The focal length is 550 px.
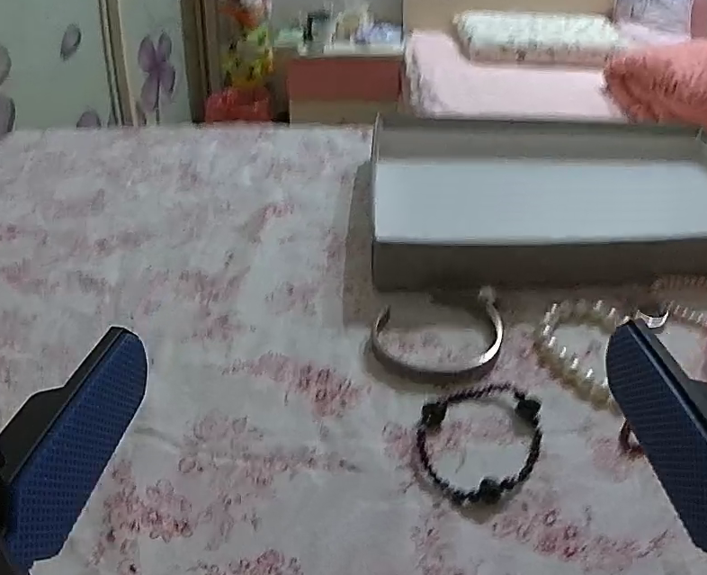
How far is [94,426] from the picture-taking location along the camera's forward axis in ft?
0.297

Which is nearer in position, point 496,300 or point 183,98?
point 496,300

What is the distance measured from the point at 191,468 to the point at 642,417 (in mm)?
181

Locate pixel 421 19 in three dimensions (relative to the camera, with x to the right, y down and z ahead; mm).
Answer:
(275, -1080, 2056)

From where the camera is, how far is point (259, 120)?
2007mm

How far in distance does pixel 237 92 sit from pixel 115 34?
71.4 cm

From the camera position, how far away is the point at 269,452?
22.7 centimetres

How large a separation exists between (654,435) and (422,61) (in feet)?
6.204

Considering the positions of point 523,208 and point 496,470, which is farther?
point 523,208

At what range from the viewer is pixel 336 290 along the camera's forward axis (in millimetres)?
319

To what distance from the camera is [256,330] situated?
29.0 centimetres

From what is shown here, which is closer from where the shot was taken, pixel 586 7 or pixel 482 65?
pixel 482 65

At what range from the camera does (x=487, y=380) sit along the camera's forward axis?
0.850 feet

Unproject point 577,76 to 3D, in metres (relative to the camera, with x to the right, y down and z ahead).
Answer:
(0.756, -0.683, 1.659)

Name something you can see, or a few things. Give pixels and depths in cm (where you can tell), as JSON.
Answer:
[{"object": "floral tablecloth", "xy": [200, 288], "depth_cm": 32.0}, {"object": "silver bangle", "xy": [438, 351]}, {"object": "black beaded bracelet", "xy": [478, 454]}, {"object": "white pearl bracelet", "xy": [567, 360]}, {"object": "shallow grey tray", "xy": [586, 258], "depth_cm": 29.7}]

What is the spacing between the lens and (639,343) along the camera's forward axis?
0.318 ft

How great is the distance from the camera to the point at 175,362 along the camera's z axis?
0.883 ft

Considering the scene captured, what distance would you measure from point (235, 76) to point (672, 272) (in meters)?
2.095
